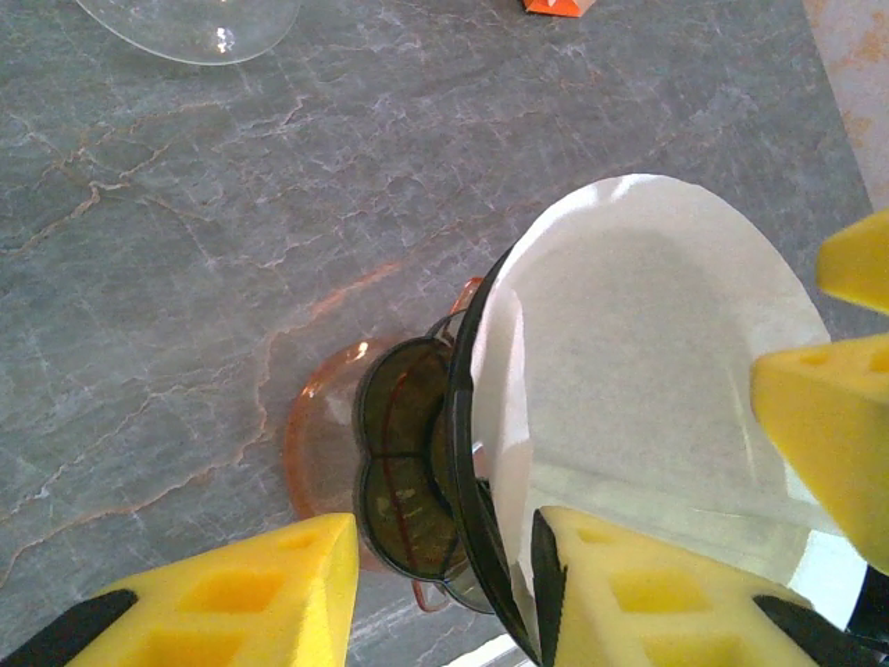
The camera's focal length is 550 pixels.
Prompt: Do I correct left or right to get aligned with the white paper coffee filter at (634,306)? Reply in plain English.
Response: For the white paper coffee filter at (634,306), it's right.

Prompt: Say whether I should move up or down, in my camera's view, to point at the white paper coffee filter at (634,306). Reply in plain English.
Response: Up, as the camera sees it.

